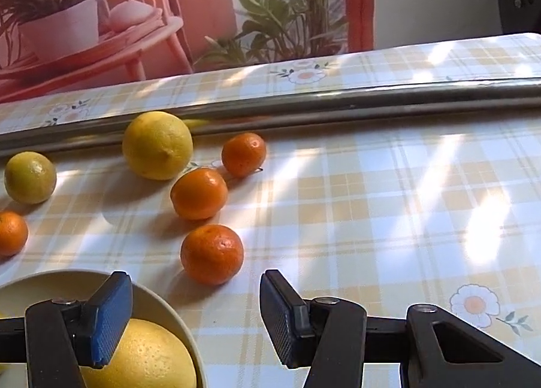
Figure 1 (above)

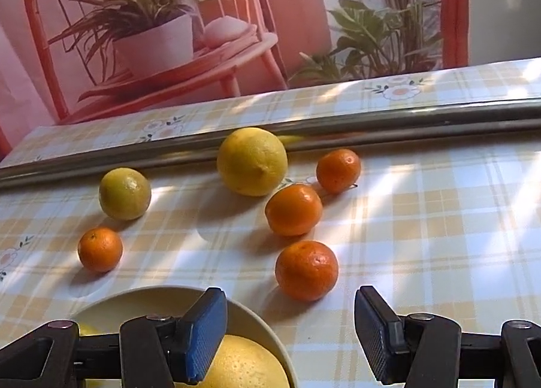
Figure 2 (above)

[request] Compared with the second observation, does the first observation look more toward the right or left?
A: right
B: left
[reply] A
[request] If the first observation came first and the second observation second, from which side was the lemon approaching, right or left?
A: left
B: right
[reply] A
